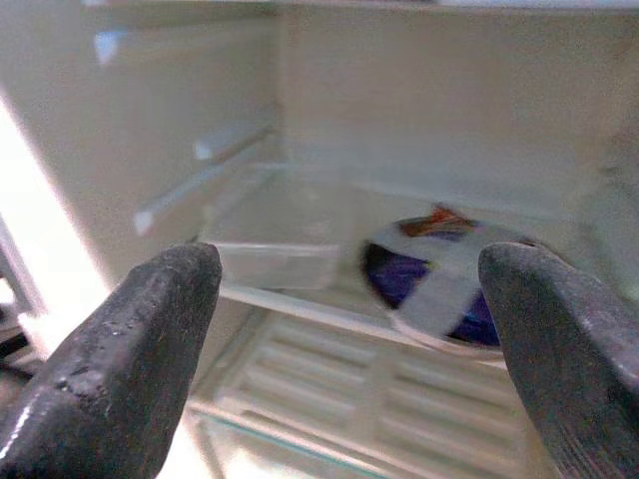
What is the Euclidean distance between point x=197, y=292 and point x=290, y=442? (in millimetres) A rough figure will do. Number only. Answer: 364
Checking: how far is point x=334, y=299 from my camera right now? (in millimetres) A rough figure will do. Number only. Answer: 303
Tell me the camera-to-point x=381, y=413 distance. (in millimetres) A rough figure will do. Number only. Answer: 410
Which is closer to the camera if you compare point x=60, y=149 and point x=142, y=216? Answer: point x=60, y=149
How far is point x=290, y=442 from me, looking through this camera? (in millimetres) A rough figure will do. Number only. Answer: 394
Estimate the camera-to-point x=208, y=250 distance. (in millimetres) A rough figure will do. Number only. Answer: 98
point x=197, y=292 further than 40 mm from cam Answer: yes
